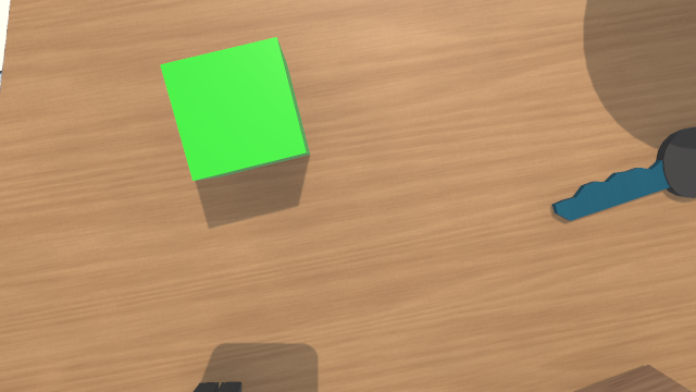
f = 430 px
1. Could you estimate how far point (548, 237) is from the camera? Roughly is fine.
From where the picture was taken, point (548, 237) is about 124 mm away.
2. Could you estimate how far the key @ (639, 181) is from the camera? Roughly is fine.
From where the picture was taken, the key @ (639, 181) is about 122 mm away.
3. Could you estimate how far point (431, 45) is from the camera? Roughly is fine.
From where the picture was taken, point (431, 45) is about 118 mm away.
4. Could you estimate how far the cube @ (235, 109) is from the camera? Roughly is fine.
From where the picture was taken, the cube @ (235, 109) is about 92 mm away.
